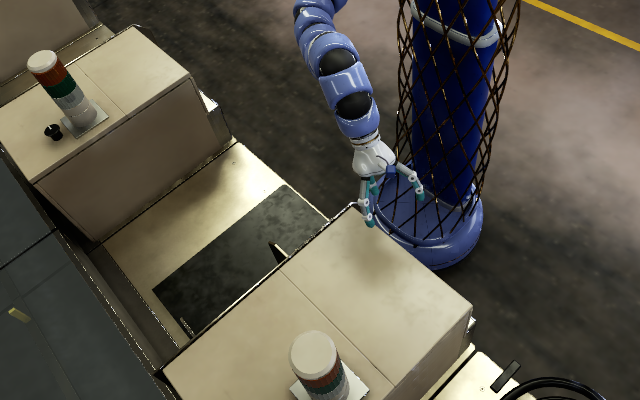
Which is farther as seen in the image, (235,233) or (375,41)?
(375,41)

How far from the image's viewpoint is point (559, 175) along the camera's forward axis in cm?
271.4

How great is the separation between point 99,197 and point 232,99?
70.57 inches

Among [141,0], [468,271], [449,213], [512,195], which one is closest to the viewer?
[449,213]

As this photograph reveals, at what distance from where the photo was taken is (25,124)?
5.413 ft

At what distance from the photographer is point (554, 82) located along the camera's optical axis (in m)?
3.08

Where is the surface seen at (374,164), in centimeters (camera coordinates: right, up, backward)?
(11.0, 7.2, -103.6)

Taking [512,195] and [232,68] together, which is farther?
[232,68]

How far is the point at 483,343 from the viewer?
2292 millimetres

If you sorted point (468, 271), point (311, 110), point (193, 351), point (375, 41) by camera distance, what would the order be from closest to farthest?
1. point (193, 351)
2. point (468, 271)
3. point (311, 110)
4. point (375, 41)

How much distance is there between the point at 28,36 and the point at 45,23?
0.10m

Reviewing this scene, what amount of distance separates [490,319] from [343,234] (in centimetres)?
138.3

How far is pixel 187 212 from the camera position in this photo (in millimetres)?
1843

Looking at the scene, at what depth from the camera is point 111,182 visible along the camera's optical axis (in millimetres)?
1722

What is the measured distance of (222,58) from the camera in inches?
142.93

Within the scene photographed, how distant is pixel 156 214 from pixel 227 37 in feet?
7.43

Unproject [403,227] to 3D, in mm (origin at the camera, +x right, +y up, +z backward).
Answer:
(397, -131, -2446)

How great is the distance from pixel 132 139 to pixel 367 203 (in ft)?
3.16

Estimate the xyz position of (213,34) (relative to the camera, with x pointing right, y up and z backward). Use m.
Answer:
(-0.786, 1.222, -3.796)

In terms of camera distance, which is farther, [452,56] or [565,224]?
[565,224]

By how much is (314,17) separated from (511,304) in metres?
1.65

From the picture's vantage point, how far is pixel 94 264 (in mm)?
1776

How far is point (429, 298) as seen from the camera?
3.736 ft
